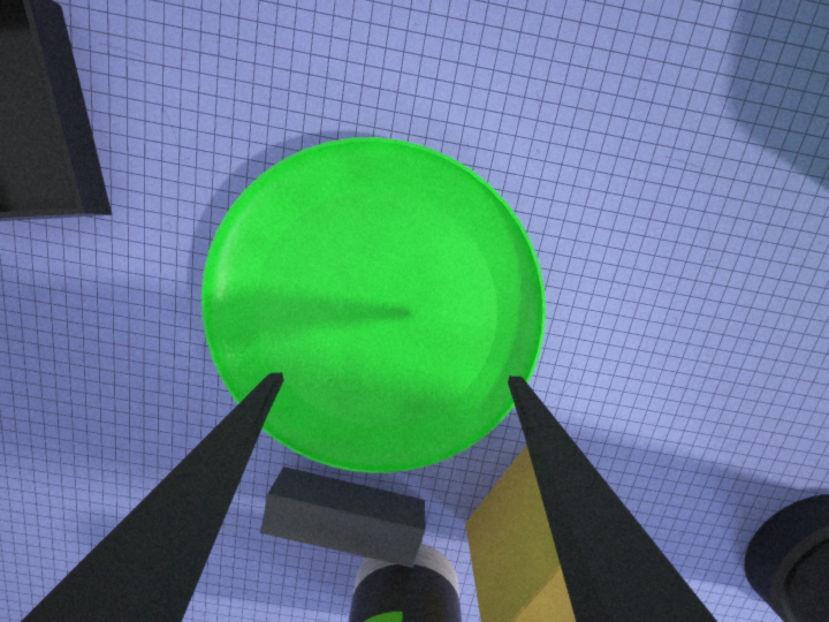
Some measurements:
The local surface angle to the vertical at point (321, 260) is 90°.
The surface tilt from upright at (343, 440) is 63°.
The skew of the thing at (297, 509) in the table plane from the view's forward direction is 78°.
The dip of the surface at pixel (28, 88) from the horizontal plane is 0°.
